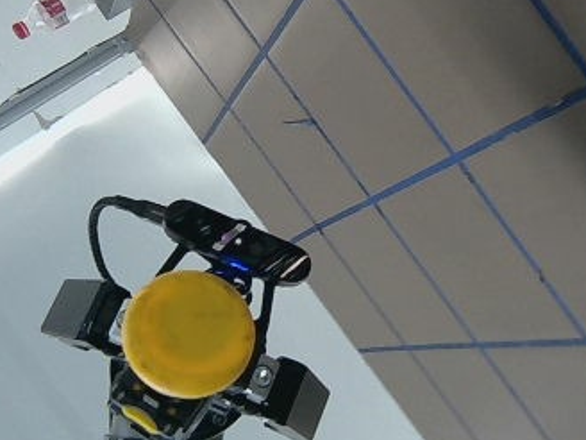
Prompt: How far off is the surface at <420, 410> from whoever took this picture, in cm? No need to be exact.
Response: 145 centimetres.

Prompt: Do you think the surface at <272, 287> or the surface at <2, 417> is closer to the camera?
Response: The surface at <272, 287>.

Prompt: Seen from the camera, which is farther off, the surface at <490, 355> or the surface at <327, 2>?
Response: The surface at <490, 355>.

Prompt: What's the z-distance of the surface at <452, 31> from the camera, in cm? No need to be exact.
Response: 73 centimetres.

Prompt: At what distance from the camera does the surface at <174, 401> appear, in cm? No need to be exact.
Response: 42 centimetres.

